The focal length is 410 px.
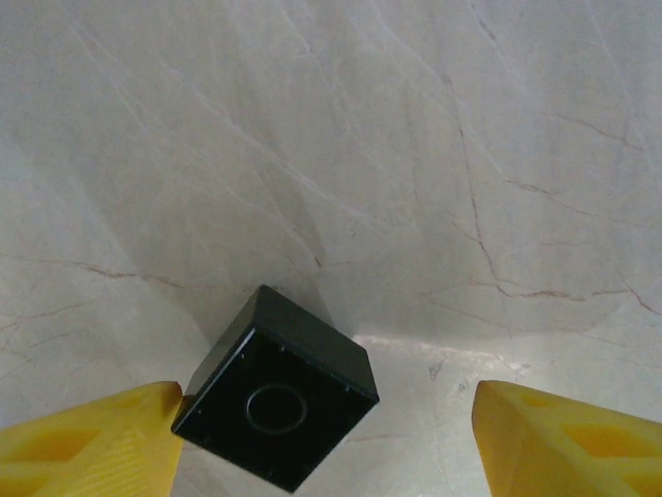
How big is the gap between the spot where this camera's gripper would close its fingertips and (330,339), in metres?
0.015

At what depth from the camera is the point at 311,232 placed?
0.096m

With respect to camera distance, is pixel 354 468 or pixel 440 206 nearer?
pixel 440 206

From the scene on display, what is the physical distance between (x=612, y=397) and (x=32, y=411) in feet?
0.532

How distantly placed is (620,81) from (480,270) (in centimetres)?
5.1

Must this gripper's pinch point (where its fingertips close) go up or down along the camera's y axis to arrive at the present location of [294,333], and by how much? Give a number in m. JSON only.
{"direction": "up", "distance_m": 0.018}

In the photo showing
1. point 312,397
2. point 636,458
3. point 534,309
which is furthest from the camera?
point 534,309

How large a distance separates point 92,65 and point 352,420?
0.297 ft

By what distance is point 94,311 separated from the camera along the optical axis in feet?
0.324

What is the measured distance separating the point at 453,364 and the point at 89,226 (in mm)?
98

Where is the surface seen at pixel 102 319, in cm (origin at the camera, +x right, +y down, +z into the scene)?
(-5.5, 1.7, 10.0)

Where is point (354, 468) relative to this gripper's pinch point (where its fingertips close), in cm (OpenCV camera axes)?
(0.8, 3.0, 2.7)

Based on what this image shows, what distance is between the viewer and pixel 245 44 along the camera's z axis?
0.269 feet

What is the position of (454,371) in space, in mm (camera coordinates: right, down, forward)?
(35, 33, 111)

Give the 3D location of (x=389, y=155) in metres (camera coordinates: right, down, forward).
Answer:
(0.014, -0.021, 0.091)

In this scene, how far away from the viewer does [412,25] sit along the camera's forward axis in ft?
0.271

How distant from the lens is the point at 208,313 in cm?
10.1

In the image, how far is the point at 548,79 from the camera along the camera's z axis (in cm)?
8.8

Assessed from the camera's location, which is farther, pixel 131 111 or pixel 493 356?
pixel 493 356

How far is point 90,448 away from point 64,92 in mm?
69

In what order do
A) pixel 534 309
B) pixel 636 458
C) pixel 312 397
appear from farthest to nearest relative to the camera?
pixel 534 309 → pixel 312 397 → pixel 636 458

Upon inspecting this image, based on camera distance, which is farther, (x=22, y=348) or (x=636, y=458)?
(x=22, y=348)

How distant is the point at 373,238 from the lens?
0.319ft

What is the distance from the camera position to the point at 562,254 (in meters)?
0.101

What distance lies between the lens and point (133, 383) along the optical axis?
4.18 inches

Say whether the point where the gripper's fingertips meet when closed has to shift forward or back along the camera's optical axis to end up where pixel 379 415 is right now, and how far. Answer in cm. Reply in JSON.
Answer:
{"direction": "forward", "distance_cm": 2.1}

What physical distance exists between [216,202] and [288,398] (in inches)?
1.79
